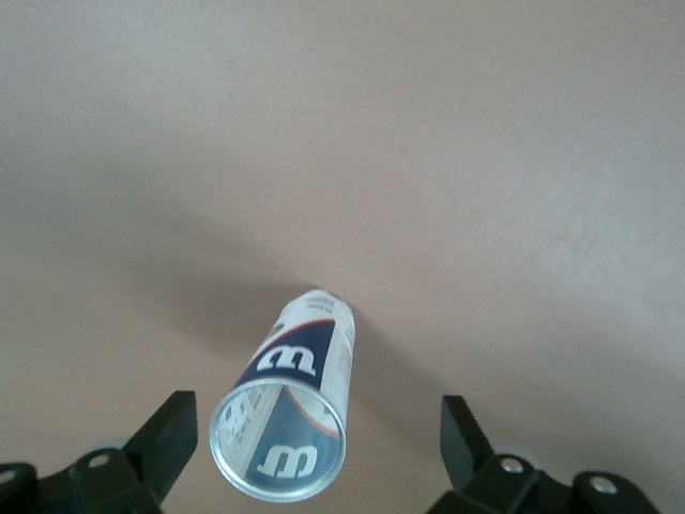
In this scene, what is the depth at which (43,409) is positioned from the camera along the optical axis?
0.463m

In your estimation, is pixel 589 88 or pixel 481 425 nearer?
pixel 589 88

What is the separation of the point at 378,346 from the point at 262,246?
0.157 m

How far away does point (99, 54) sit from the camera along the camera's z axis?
1.297 feet

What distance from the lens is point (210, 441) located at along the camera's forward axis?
0.244 metres

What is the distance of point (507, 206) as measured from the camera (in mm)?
401

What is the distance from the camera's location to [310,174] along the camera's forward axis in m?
0.405

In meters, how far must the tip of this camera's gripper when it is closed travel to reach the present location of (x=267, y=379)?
0.086

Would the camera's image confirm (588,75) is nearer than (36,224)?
Yes

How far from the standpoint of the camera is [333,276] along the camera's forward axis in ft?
1.383

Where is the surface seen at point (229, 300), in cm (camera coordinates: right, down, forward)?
(-12.1, 4.0, 43.1)

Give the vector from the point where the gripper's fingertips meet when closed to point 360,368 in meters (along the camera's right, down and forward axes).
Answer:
(0.025, 0.051, 0.273)

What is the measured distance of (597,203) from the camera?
39.6cm

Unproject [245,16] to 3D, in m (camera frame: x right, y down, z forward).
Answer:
(-0.093, -0.228, 0.383)

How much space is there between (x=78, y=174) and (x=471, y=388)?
460mm

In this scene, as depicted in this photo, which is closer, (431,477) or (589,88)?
(589,88)

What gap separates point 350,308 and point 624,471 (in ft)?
1.132

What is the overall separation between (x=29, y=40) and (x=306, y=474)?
46.6cm

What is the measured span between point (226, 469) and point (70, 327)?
12.06 inches

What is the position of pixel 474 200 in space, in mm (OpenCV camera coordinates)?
(125, -59, 402)

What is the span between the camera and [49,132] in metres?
0.410

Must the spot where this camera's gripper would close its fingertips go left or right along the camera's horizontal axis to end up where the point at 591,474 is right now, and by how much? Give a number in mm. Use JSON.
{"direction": "right", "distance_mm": 73}

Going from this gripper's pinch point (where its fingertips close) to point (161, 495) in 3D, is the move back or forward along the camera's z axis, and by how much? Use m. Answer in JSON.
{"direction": "back", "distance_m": 0.040}

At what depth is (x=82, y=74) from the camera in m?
0.399

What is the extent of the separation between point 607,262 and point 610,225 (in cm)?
3.7
